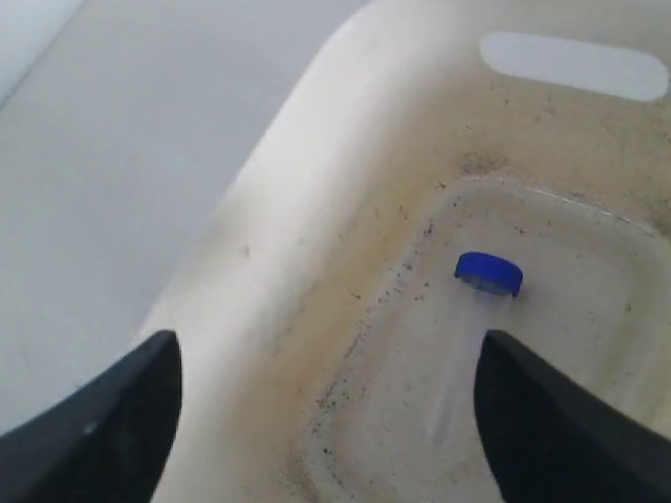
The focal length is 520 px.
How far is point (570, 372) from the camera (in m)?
0.261
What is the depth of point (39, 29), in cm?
63.3
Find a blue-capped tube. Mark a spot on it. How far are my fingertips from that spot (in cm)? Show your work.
Where the fingertips would meet: pixel (331, 366), depth ≈ 12.0 cm
Blue-capped tube: pixel (490, 272), depth ≈ 28.9 cm
Ahead = object depth - fingertip depth = 28.9 - 12.0 = 16.9 cm
Right of the fingertips ≈ 8.8 cm
Down from the fingertips ≈ -0.8 cm
Straight-line distance = √(ahead² + right² + down²) = √(16.9² + 8.8² + (-0.8)²) = 19.1 cm
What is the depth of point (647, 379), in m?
0.246
